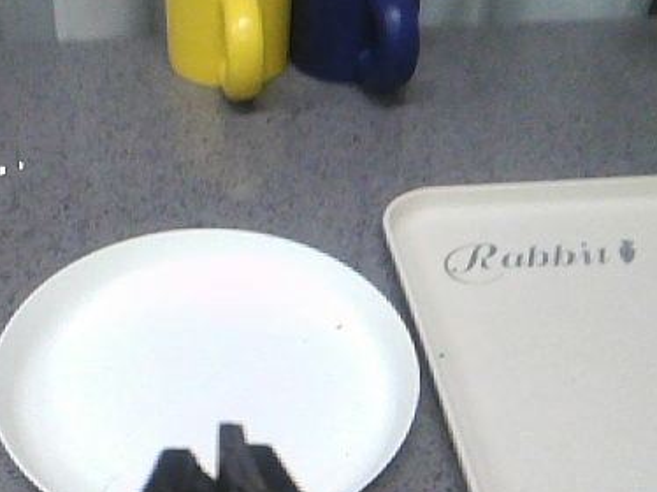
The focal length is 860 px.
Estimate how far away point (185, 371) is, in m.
0.398
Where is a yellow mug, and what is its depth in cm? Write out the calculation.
Pixel: (252, 2)
Edges: (166, 14), (288, 14)
Apparent size = 288 - 166 = 122 px
Actual size ≈ 8.4 cm
Depth = focal length × actual size / apparent size = 860 × 8.4 / 122 = 59.2 cm
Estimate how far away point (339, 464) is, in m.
0.352
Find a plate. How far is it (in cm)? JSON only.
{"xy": [169, 336], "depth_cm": 41.5}
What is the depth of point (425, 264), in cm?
44.7
